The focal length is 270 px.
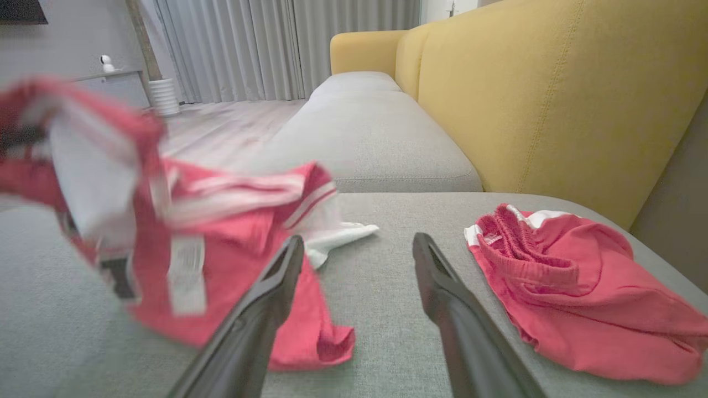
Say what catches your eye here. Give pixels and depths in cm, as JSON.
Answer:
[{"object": "yellow backrest", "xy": [552, 94], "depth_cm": 45.2}, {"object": "garment", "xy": [220, 260], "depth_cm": 24.3}]

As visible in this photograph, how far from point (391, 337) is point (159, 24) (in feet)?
14.291

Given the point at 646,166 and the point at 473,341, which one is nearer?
the point at 473,341

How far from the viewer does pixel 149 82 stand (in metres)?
2.614

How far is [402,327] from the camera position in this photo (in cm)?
21.7

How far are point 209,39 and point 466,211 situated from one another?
4.109 m

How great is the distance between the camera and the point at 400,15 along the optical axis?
3078mm

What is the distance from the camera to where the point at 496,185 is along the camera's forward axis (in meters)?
0.595

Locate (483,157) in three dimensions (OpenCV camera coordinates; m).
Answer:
(0.305, -0.151, 0.639)

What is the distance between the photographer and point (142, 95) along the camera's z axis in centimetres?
248.6

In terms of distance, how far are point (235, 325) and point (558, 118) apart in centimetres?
58.9

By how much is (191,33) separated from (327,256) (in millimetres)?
4222

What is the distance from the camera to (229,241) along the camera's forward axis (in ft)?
0.814

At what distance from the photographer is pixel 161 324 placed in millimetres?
216

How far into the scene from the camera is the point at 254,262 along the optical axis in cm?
24.9

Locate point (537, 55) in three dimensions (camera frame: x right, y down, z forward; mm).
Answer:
(321, -292, 463)

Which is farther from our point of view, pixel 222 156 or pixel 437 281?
pixel 222 156
